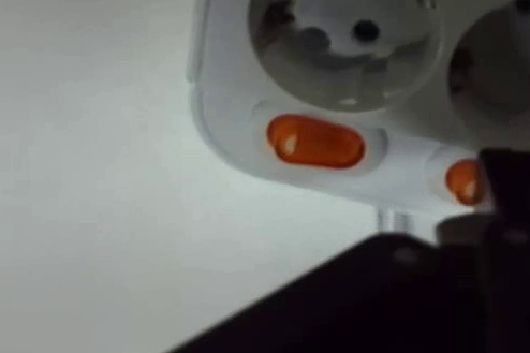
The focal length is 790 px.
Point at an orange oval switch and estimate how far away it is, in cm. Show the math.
Position in the image: (311, 142)
Opposite edges: (267, 135), (365, 151)
Span in pixels = √((365 − 267)² + (151 − 135)²) = 99 px
Actual span ≈ 2.2 cm
Depth = focal length × actual span / span in pixels = 790 × 2.2 / 99 = 17.6 cm
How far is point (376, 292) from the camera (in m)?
0.110
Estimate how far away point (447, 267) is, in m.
0.126
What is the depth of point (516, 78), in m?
0.170
